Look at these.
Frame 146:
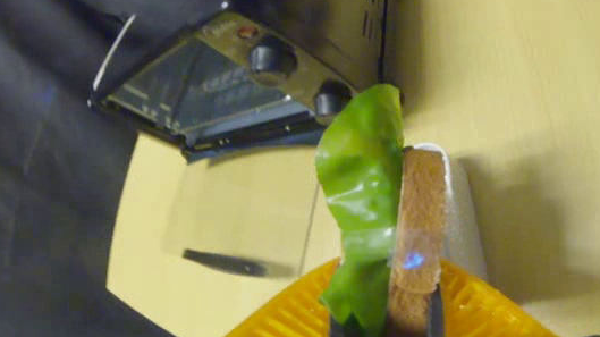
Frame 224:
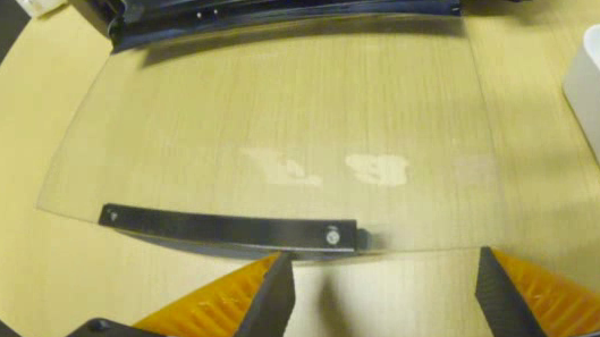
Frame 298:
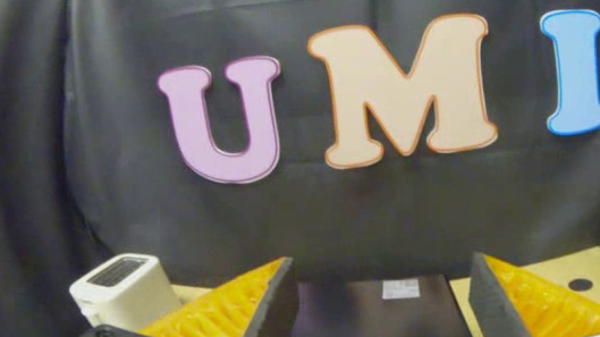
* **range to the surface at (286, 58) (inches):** 27.9
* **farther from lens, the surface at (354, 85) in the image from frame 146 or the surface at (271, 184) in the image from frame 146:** surface at (271, 184) in the image from frame 146
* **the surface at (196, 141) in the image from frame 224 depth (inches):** 9.1
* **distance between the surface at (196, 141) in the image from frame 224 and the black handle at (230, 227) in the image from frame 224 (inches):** 3.2
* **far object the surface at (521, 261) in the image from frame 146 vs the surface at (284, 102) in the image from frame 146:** surface at (284, 102) in the image from frame 146
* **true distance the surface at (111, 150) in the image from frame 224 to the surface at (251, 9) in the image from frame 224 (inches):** 6.0
